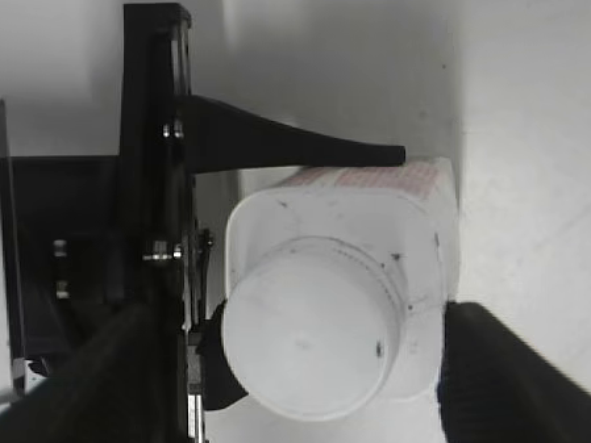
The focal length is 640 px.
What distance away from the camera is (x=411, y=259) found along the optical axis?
5.92 inches

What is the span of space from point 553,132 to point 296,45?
97mm

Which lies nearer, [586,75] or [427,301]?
[427,301]

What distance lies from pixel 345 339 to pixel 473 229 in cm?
12.5

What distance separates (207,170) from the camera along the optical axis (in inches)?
7.77

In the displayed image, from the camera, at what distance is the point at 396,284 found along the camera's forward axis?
0.474 feet

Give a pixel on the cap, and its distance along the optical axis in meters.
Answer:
[306,335], 0.135 meters

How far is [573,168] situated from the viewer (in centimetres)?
22.7

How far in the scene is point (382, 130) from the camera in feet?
0.790

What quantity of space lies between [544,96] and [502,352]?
0.150 metres

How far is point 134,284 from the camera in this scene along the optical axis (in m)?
0.184

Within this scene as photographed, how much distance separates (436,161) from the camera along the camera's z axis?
8.98 inches

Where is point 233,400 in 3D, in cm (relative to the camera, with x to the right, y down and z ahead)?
(-1.9, 5.6, 20.3)

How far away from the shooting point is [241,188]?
0.267 m

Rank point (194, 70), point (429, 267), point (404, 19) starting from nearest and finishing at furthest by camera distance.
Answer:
1. point (429, 267)
2. point (404, 19)
3. point (194, 70)

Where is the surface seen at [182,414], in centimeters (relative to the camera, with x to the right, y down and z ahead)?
(-3.8, 6.5, 22.0)

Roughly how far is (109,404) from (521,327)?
19.4cm

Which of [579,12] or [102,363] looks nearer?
[102,363]
